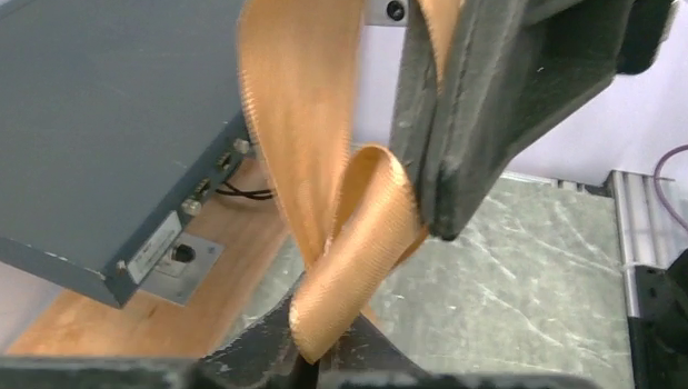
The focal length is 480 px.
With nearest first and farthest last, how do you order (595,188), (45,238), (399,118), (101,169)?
1. (399,118)
2. (45,238)
3. (101,169)
4. (595,188)

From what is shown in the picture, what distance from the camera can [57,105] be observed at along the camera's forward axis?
0.360 meters

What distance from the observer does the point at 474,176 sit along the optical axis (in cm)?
7.0

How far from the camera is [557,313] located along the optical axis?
23.34 inches

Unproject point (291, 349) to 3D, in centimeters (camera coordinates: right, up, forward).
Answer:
(-0.9, -2.8, 8.3)

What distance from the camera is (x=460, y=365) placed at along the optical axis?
0.546m

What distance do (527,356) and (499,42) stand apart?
1.857 feet

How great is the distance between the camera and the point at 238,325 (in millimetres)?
577

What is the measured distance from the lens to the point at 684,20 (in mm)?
599

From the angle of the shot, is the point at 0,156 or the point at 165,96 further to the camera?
the point at 165,96

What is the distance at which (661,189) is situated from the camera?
74.2cm

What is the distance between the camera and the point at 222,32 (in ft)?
1.432

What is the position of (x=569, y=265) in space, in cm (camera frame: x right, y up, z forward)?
(30.6, -9.6, 64.4)

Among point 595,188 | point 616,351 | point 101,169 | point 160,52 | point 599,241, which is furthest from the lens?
point 595,188

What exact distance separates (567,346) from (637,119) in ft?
1.184

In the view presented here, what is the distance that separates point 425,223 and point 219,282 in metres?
0.573

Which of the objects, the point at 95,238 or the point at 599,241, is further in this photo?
the point at 599,241

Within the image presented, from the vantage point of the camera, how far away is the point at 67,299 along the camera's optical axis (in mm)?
589

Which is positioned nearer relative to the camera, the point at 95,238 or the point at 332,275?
the point at 332,275

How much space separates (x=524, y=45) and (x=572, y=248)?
66.4 centimetres

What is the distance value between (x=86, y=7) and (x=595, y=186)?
74.8 cm

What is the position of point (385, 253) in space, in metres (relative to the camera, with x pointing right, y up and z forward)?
(0.006, -0.009, 0.075)
